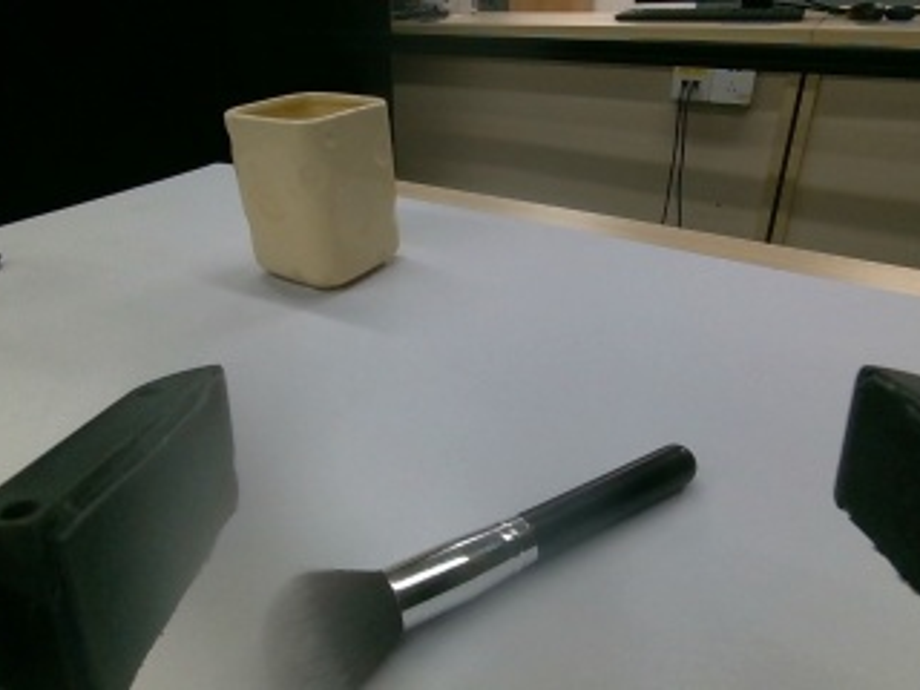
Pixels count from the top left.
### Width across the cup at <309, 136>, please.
9.7 centimetres.

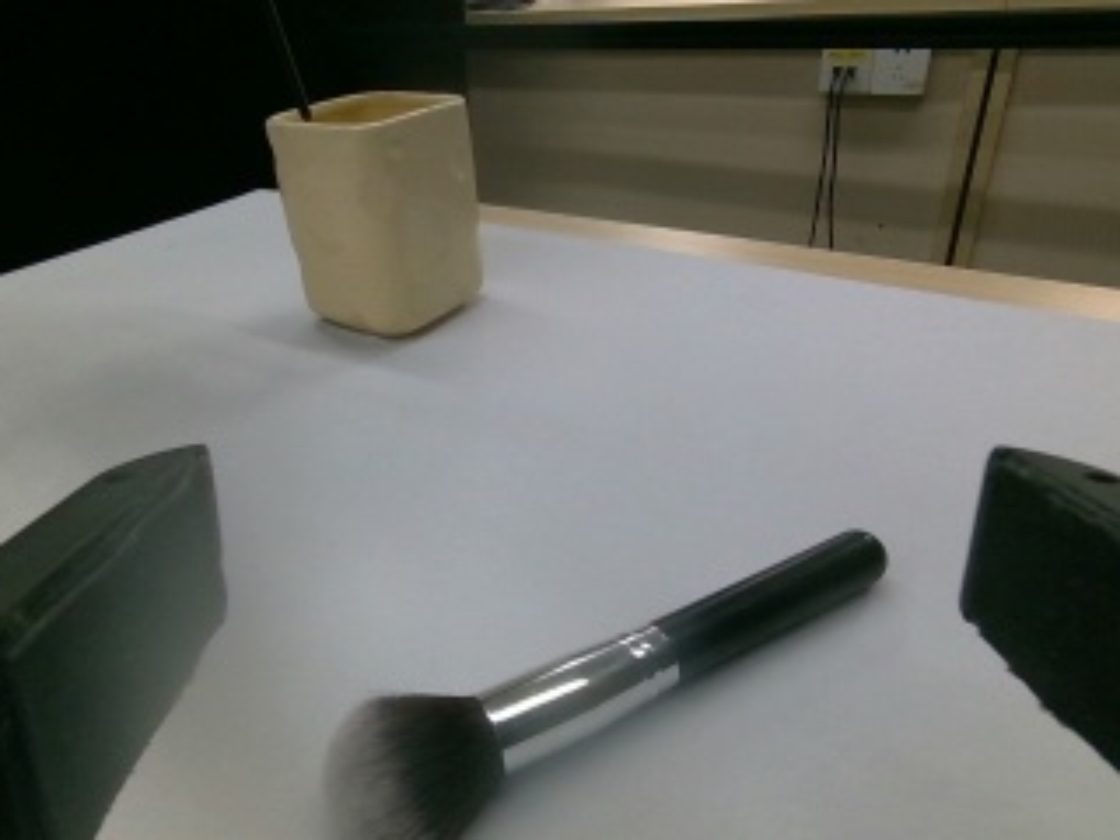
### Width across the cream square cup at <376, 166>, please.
9.5 centimetres.

